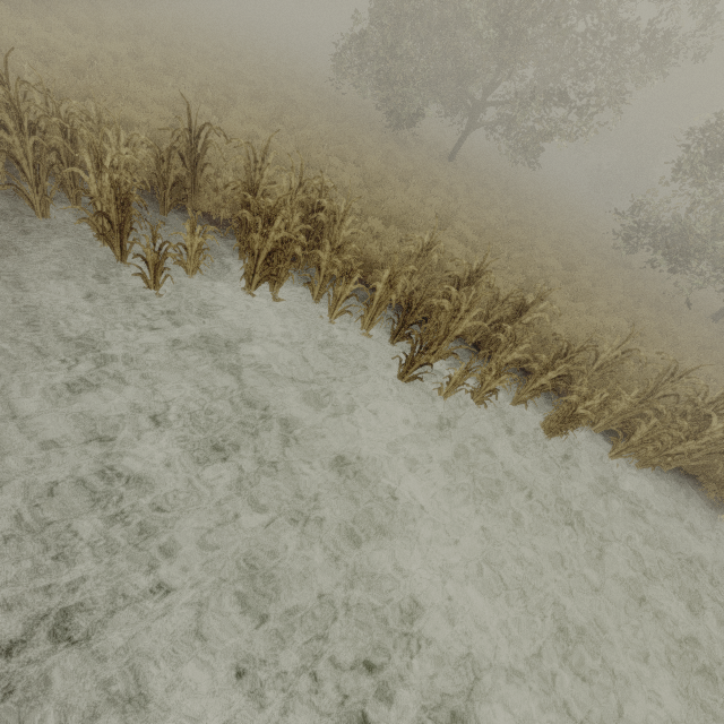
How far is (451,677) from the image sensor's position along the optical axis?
3768 mm

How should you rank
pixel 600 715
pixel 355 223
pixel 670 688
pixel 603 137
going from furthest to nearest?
pixel 603 137 > pixel 355 223 > pixel 670 688 > pixel 600 715

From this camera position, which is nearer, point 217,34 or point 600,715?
point 600,715

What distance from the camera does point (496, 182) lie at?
23688 millimetres

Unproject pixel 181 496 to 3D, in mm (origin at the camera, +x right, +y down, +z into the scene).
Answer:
(-1955, 1452, 3922)

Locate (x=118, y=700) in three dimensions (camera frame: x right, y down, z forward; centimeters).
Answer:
(-186, 259, 277)

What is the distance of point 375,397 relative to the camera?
6047 mm

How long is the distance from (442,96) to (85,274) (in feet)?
76.1

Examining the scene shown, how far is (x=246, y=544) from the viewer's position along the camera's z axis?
385 cm

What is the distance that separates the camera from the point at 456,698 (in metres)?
3.65

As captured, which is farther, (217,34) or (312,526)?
(217,34)

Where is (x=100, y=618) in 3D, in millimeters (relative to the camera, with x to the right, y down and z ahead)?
(-2192, 2144, 3029)

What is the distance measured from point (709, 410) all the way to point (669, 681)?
470 cm

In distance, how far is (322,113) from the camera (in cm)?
1881

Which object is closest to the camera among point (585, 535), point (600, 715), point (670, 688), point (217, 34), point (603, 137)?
point (600, 715)

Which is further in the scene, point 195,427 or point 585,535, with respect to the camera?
point 585,535

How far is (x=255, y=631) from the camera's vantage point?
3385 mm

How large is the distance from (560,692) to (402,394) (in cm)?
419

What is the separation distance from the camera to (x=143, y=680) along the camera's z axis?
2.89 m

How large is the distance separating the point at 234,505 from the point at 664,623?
6.25 metres

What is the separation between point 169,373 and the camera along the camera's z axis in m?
4.88

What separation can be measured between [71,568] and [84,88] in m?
10.9

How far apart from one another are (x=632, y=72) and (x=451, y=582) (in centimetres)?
2406
